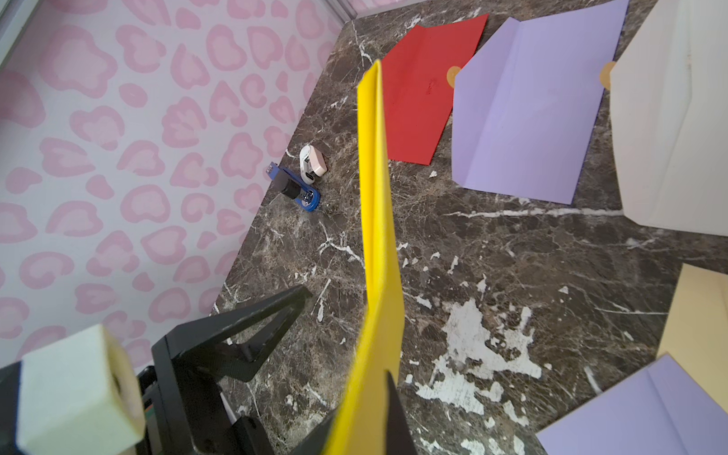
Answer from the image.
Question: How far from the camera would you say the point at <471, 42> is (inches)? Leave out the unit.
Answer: 16.3

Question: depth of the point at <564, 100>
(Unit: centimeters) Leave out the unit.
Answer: 31.2

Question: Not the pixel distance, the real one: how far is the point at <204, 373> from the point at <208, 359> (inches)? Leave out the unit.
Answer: 0.4

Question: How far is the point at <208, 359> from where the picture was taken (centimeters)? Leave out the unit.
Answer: 18.1

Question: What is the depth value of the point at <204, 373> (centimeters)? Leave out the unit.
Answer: 18.5

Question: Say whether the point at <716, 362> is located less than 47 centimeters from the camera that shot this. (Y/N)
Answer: Y

